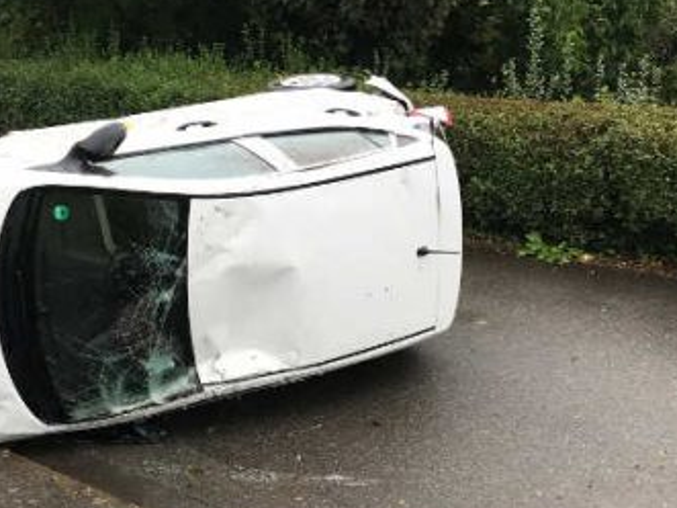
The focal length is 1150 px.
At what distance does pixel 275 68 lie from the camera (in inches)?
448

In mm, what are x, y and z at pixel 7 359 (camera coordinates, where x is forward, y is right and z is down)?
(5325, -1570, 500)

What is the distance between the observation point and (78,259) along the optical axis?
5.41 m

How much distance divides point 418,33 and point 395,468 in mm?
6140

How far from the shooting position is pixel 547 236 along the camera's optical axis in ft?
29.4

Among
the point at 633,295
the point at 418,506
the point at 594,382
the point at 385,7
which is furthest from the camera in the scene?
the point at 385,7

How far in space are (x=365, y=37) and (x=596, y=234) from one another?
334 centimetres

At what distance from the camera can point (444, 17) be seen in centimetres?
1110

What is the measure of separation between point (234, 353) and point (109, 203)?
38.9 inches

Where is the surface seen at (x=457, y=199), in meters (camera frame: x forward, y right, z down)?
(6.58, 0.65, -0.30)

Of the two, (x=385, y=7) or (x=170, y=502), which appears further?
(x=385, y=7)

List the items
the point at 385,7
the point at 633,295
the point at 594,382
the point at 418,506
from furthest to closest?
1. the point at 385,7
2. the point at 633,295
3. the point at 594,382
4. the point at 418,506

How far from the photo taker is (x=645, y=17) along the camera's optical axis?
13143 mm

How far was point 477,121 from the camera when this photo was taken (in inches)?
357

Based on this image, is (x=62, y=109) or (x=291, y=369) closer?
(x=291, y=369)

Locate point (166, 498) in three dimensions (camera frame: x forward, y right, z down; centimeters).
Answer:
(536, -81, 115)

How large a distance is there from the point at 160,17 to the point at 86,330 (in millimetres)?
8408

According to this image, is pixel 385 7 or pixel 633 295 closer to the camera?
pixel 633 295

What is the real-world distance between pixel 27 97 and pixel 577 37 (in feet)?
19.1

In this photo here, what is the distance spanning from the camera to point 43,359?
17.8ft

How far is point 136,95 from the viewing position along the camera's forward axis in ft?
35.7

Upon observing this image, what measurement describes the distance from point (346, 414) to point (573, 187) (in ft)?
10.7

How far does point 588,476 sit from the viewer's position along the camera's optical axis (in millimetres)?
5548
